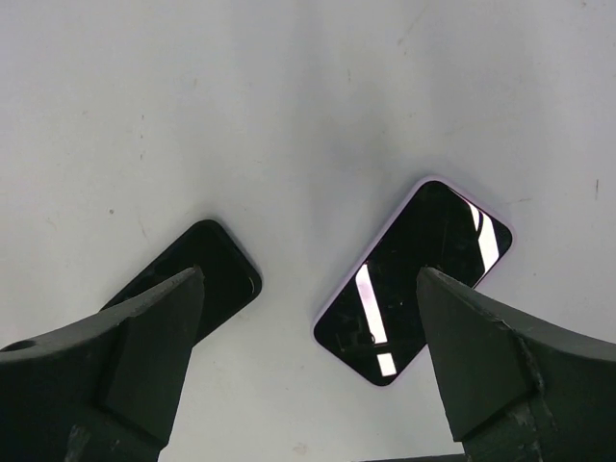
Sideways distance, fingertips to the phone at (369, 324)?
Around 43 millimeters to the right.
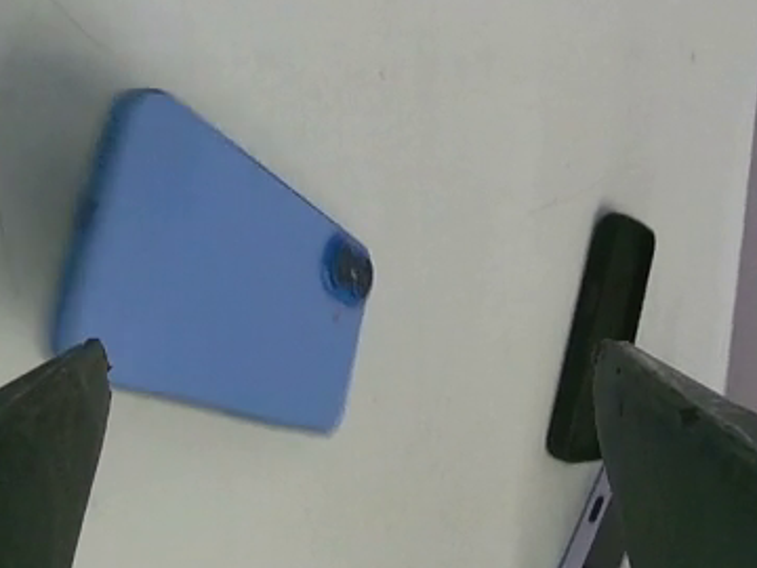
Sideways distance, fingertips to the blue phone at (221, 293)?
Around 41 millimeters to the left.
